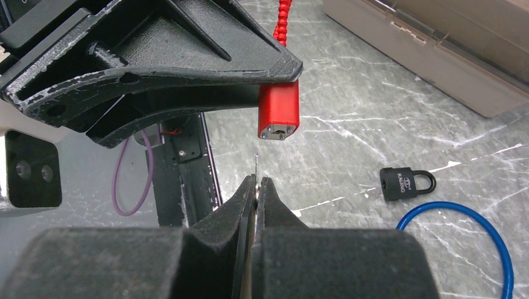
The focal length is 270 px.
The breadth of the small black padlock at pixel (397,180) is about 5.0 cm.
